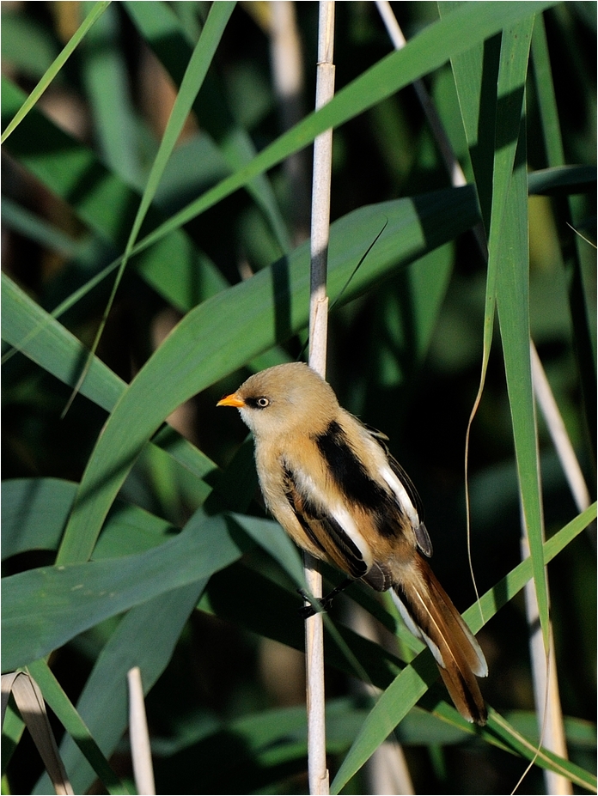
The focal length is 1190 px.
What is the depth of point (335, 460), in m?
0.43
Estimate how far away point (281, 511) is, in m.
0.43
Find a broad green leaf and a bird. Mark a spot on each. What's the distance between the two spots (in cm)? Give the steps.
Broad green leaf: at (251, 336), depth: about 39.2 cm
Bird: at (356, 512), depth: about 42.6 cm
Difference across the image: about 7.1 cm
Depth difference = 42.6 - 39.2 = 3.4 cm
Total distance = sqrt(difference across the image^2 + depth difference^2) = sqrt(7.1^2 + 3.4^2) = 7.9 cm
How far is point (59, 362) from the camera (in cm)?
39.3
